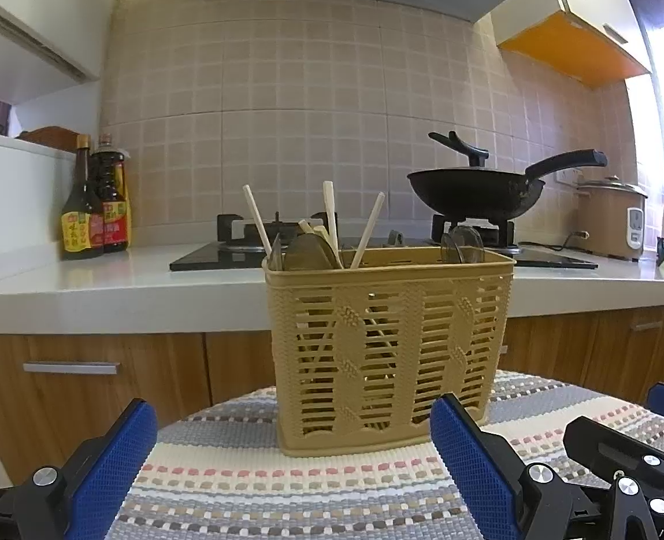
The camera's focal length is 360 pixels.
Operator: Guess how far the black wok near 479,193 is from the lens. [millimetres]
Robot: 627 mm.
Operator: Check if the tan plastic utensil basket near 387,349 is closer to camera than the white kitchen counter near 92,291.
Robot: Yes.
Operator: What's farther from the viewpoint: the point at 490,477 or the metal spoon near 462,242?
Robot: The metal spoon near 462,242.
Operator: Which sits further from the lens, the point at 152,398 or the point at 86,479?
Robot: The point at 152,398.
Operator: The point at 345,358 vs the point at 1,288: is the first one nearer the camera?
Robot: Yes.
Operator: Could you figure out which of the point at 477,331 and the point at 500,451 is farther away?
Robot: The point at 477,331.
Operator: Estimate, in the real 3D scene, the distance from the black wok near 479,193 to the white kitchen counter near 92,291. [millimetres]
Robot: 640 mm.
